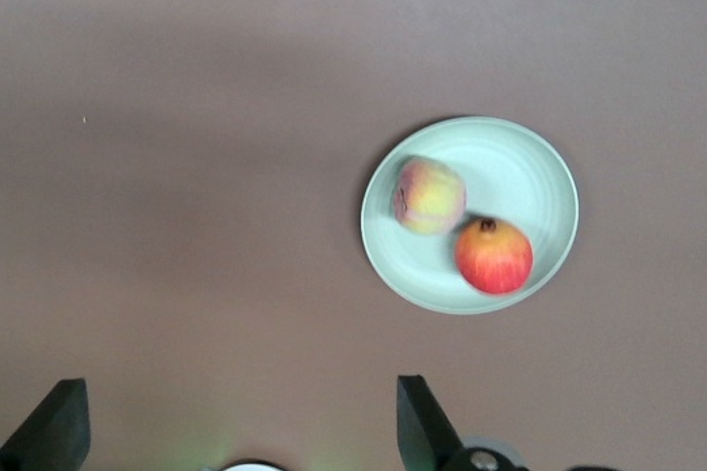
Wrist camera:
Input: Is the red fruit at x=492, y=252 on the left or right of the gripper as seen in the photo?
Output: Right.
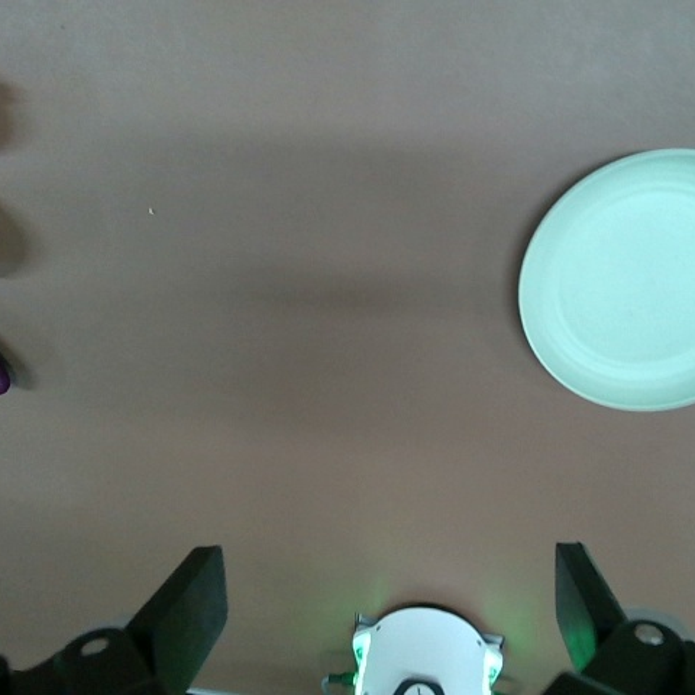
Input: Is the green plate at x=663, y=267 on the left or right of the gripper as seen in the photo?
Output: Right.
